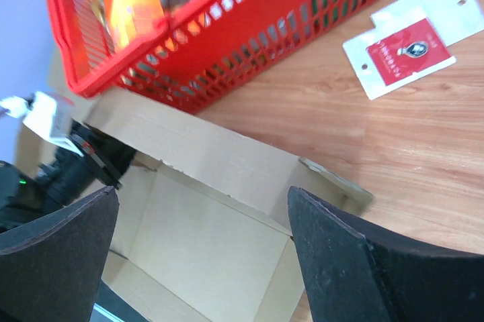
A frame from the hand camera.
How far apart are the jaw tips and the white packet near column 396, row 53 (inches)?
=> The gap between the jaw tips and the white packet near column 396, row 53 is about 16.2 inches.
The box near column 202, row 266: nearer than 6 inches to the end effector's fingertips?
=> no
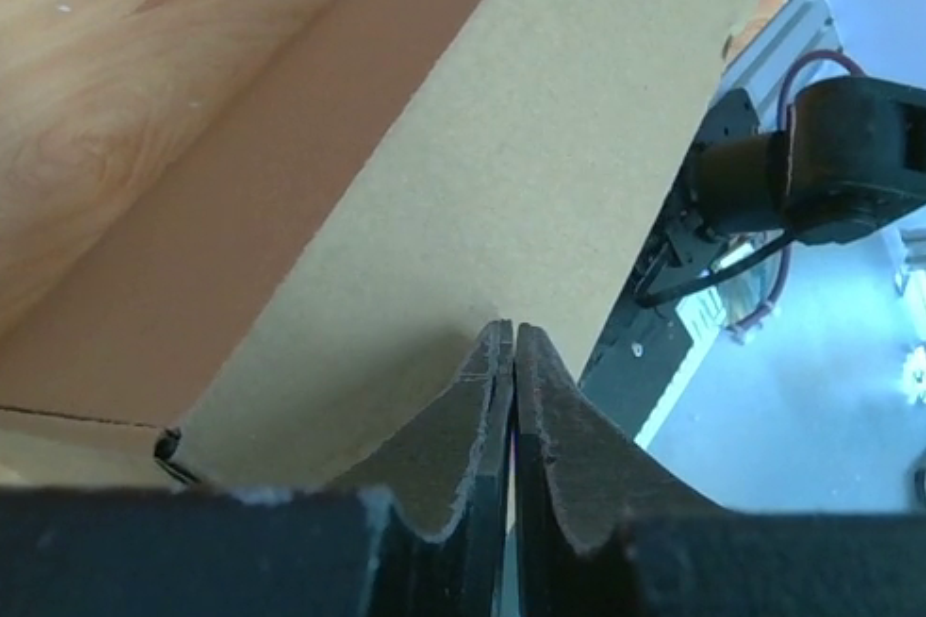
How far apart are the jaw tips and the cardboard near column 417, row 191 (inches)?
=> The gap between the jaw tips and the cardboard near column 417, row 191 is about 1.3 inches.
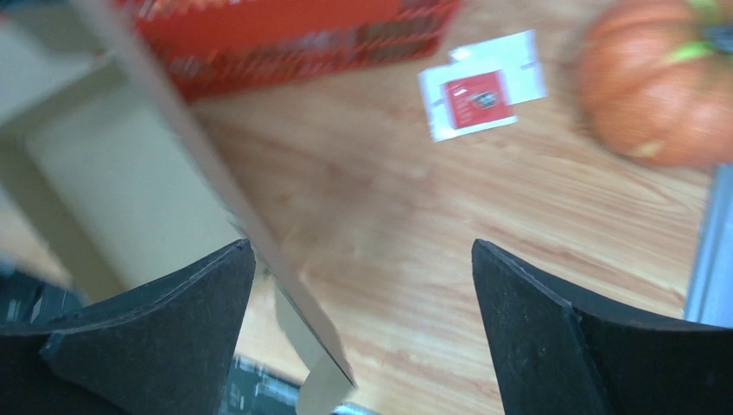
How far apart are the jaw tips and the pumpkin (inches)?
=> The gap between the jaw tips and the pumpkin is about 15.9 inches.
